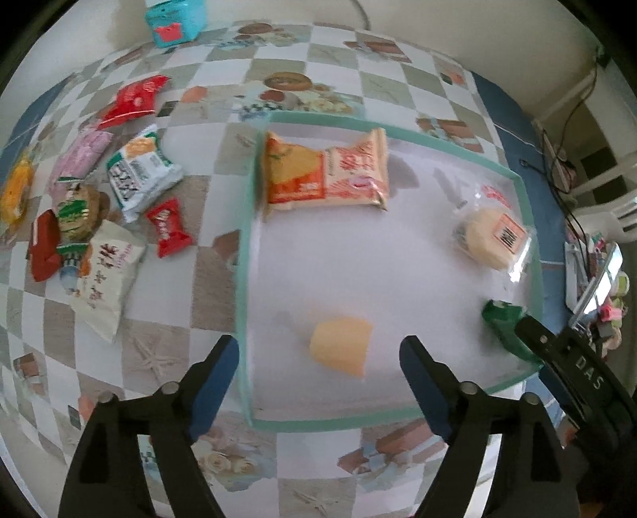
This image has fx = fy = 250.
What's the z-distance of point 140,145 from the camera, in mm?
Close to 145 mm.
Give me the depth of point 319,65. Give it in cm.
21.5 cm from the camera.
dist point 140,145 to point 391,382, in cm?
~28.5 cm
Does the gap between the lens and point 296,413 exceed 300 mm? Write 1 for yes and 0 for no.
0
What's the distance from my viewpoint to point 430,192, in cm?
Maybe 20.3 cm.
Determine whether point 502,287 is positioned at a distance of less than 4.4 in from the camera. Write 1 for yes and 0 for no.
0
